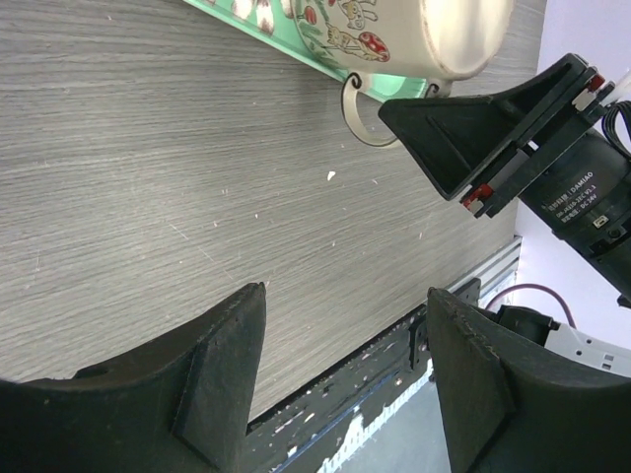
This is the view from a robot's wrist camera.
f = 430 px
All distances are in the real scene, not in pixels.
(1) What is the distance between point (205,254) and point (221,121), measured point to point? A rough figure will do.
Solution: 9 cm
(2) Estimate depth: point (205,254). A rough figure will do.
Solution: 29 cm
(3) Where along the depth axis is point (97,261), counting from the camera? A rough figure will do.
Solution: 24 cm
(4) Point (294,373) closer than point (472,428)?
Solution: no
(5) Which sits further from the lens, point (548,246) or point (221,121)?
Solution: point (548,246)
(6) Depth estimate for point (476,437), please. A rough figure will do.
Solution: 8 cm
